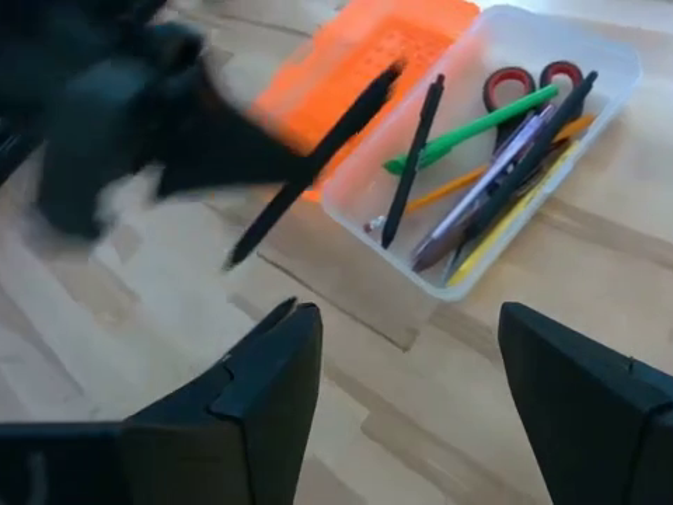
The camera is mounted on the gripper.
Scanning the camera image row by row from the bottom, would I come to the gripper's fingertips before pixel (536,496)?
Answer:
No.
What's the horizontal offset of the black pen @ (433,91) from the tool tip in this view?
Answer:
Right by 0.033 m.
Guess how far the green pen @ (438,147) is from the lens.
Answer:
Approximately 0.346 m.
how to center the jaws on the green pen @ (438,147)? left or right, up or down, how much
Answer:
Right by 0.035 m, then up by 0.009 m.
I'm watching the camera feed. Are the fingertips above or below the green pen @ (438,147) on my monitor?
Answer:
Below.
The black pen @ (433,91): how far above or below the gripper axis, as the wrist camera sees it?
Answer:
Up by 0.049 m.
